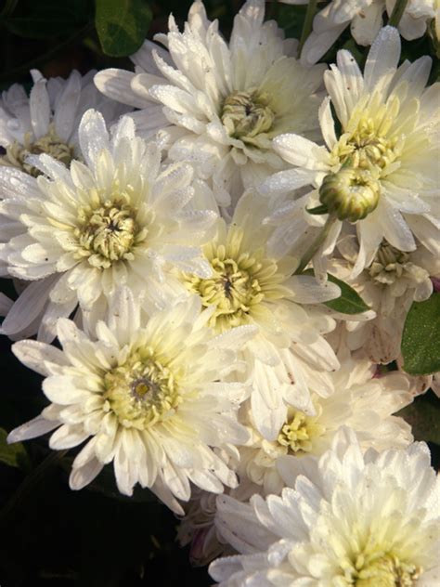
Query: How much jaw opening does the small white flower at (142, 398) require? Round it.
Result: 2 inches
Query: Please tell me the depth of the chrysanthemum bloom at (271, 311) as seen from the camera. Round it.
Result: 15 inches
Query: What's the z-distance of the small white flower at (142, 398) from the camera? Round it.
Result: 14 inches
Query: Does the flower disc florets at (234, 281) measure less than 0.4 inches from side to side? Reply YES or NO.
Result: NO
